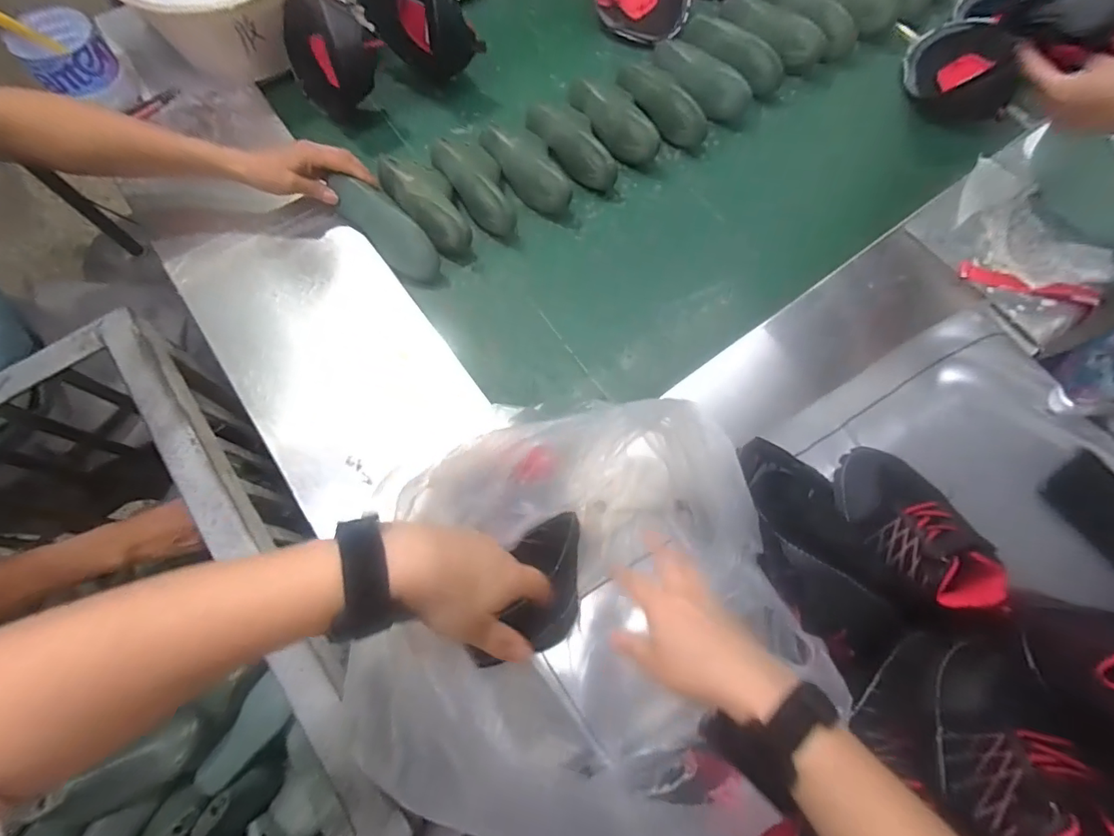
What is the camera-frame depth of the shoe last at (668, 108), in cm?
78.5
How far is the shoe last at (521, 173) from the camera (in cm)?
73.4
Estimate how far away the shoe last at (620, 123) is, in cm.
76.8
